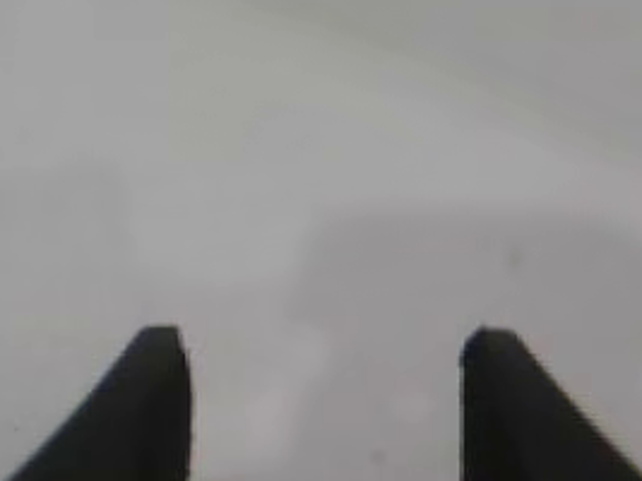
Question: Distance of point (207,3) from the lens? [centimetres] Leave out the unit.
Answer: 31.3

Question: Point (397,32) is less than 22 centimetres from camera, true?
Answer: No.

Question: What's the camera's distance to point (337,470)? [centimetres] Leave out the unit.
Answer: 28.6

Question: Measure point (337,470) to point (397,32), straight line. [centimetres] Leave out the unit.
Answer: 10.6

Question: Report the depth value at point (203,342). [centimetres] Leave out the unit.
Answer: 29.7

